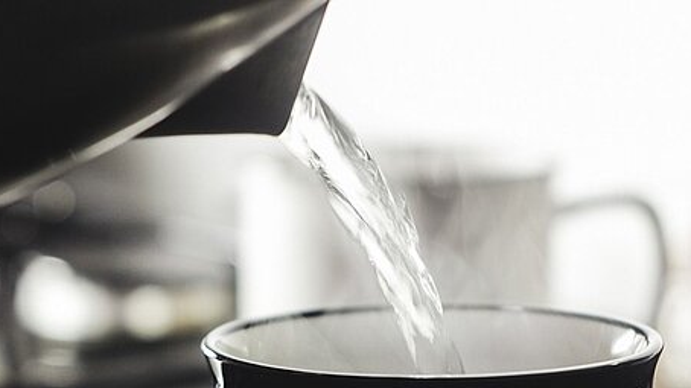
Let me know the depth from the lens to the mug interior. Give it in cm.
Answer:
47.0
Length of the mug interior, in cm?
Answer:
9.5
